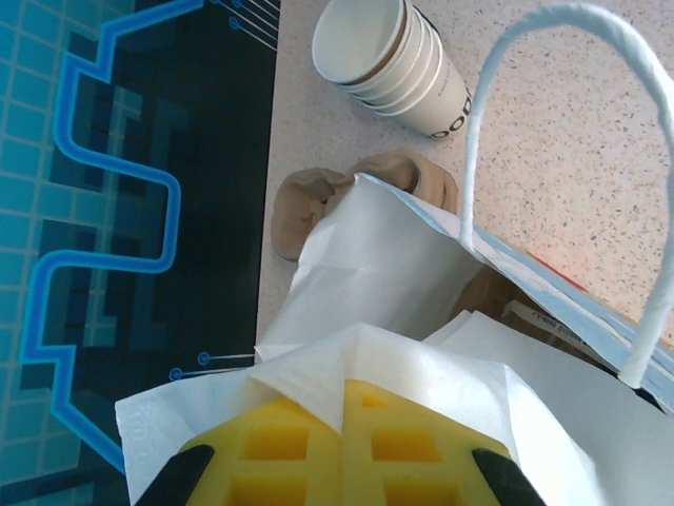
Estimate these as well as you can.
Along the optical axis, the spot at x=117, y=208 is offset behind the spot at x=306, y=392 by 407 millimeters.
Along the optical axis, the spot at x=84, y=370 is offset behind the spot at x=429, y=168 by 84 millimeters.
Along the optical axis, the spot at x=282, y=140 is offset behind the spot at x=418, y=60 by 313 millimeters.
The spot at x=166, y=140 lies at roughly 535 millimeters from the camera.
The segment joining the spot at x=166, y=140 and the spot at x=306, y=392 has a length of 534 millimeters.
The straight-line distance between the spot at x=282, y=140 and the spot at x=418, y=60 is 349 millimeters.
